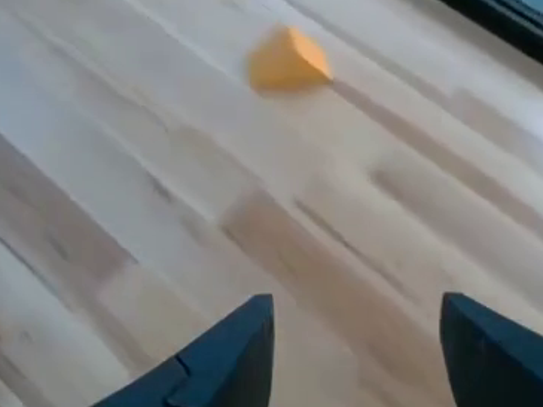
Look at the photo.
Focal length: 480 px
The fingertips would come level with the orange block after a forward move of 25.4 centimetres.
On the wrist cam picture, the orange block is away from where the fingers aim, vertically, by 4.6 centimetres up.
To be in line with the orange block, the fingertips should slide 3.1 centimetres to the left.
